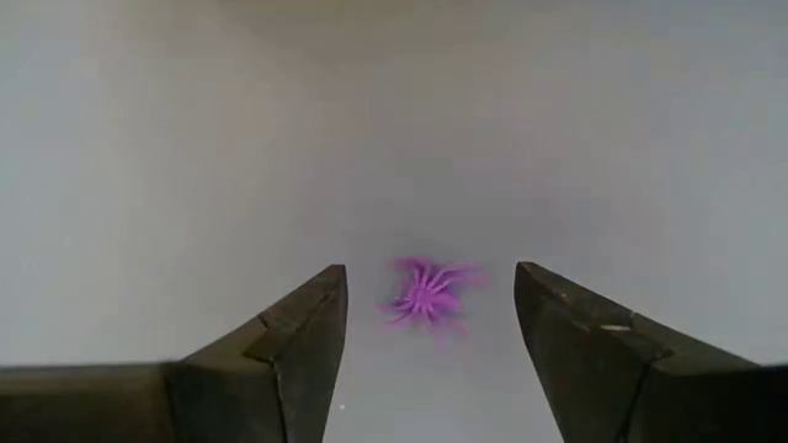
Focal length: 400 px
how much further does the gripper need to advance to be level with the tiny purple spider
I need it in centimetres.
1.4
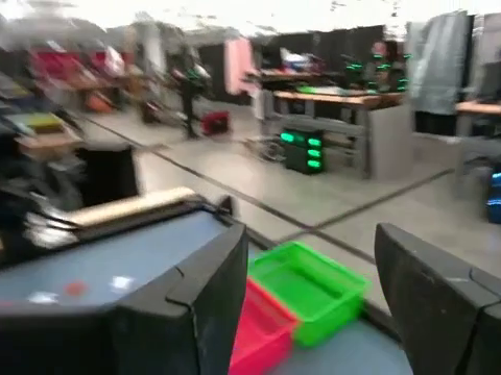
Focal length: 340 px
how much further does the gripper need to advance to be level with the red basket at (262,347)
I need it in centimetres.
17.4
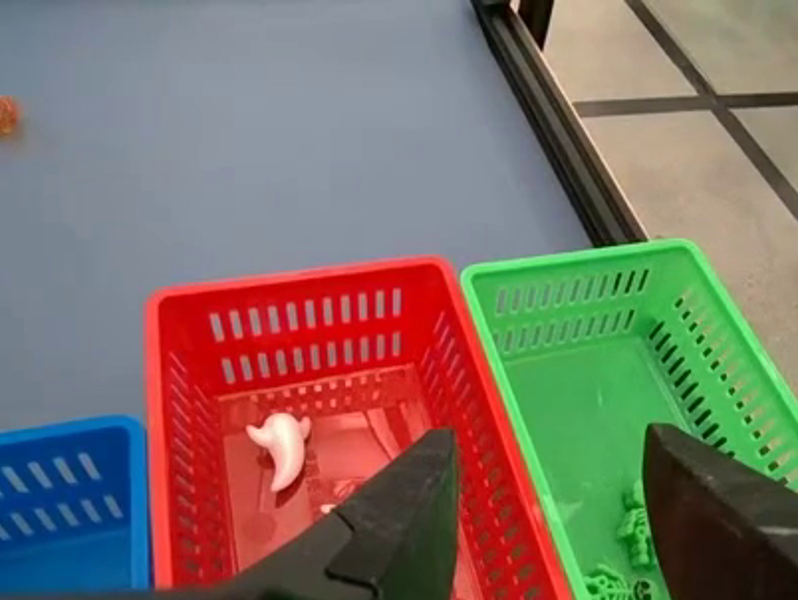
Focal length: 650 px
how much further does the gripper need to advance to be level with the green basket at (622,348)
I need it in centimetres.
20.5
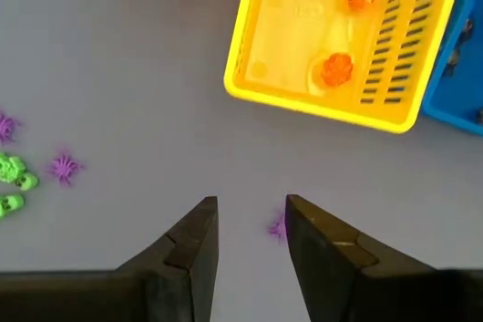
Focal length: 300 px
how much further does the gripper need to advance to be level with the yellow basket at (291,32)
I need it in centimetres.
13.5
